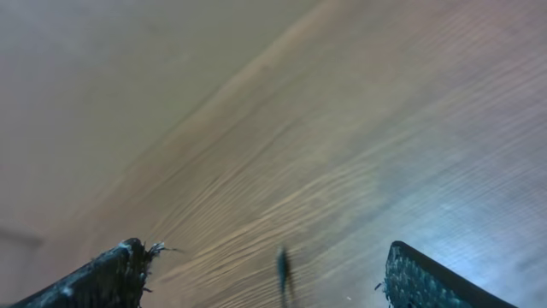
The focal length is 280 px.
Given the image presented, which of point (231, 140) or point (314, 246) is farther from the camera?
point (231, 140)

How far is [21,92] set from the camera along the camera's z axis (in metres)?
0.584

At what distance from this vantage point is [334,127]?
0.386 meters

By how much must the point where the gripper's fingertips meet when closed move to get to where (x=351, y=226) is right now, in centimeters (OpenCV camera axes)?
(8.8, 4.6, 20.9)

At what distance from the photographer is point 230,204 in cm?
44.2

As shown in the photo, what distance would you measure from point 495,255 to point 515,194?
55 millimetres

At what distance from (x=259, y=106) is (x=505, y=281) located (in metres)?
0.414

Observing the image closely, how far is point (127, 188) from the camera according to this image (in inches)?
27.98

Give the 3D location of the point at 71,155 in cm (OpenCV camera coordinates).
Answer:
(-51.8, 0.7, 71.3)

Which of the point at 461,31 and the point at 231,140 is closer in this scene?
the point at 461,31

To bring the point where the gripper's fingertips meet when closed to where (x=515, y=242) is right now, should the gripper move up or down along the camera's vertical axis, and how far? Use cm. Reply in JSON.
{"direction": "down", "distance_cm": 3.6}

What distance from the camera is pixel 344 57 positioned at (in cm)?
43.9

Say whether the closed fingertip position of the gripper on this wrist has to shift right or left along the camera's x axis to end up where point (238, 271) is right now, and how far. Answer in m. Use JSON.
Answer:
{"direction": "left", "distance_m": 0.044}

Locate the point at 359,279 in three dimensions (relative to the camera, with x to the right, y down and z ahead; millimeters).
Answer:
(87, 125, 274)

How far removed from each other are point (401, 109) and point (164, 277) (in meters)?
0.439

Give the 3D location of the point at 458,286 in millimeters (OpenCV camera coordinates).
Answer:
(43, 31, 64)

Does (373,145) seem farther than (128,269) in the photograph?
Yes

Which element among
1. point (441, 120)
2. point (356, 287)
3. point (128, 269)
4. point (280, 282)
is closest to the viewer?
point (128, 269)

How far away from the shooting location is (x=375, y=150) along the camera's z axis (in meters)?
0.330

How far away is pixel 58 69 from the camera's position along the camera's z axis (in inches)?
22.30

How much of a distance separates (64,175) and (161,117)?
0.334m

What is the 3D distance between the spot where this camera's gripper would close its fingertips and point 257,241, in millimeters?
292

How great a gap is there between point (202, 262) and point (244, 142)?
0.682ft

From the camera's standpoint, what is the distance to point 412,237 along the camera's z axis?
0.862ft

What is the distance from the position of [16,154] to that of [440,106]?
0.902 m

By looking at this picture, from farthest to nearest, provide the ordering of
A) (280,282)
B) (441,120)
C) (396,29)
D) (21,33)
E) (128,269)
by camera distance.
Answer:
(21,33), (396,29), (280,282), (441,120), (128,269)

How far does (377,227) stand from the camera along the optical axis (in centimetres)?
28.7
